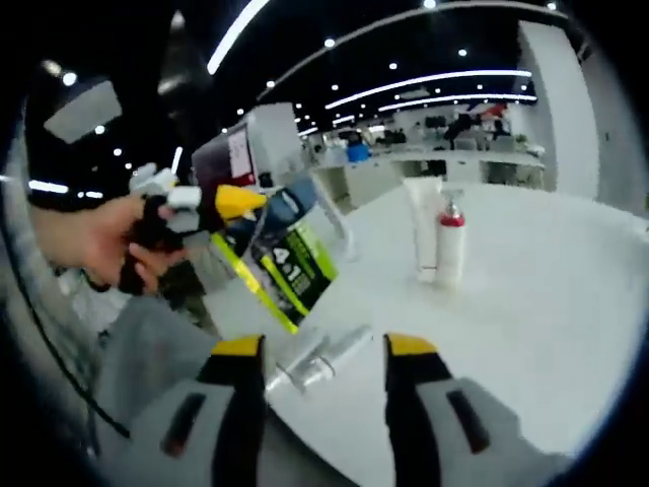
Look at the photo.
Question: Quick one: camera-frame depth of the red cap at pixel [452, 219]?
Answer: Approx. 26.6 cm

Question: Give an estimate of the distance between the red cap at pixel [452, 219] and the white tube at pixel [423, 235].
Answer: Approx. 5.9 cm

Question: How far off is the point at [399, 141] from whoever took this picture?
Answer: Approx. 497.7 cm

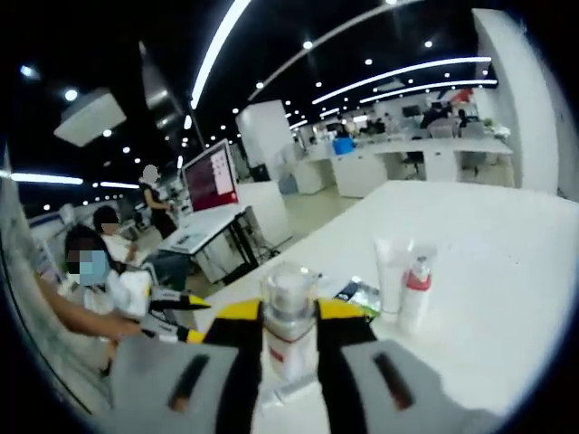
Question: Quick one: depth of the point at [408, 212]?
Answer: Approx. 61.2 cm

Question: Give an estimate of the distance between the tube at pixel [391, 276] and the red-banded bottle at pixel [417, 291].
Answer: Approx. 4.9 cm

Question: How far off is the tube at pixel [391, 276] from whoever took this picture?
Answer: Approx. 23.7 cm

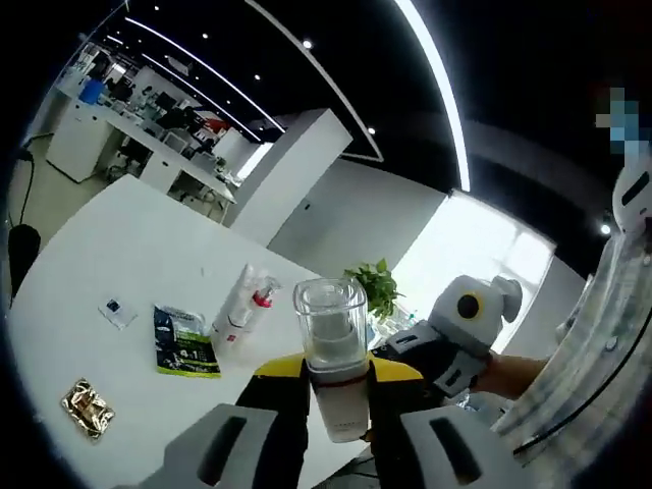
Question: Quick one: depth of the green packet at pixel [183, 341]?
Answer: Approx. 28.6 cm

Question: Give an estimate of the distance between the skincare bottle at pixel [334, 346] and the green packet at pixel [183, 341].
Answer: Approx. 34.9 cm

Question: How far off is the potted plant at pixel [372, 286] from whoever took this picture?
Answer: Approx. 117.4 cm

